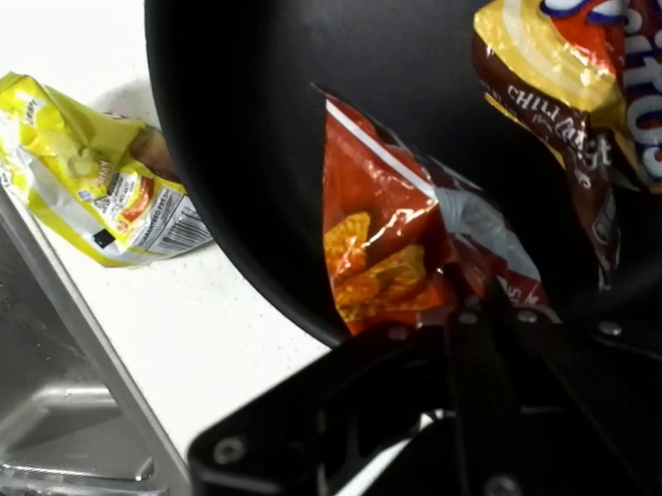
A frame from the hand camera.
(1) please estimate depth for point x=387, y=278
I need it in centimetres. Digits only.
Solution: 15.3
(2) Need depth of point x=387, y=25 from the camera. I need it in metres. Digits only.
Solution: 0.238
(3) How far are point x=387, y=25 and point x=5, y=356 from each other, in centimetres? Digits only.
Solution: 77.0
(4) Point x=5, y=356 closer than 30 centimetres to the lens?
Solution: No
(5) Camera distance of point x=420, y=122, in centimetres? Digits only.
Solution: 24.9
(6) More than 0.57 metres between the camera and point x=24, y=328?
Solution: Yes
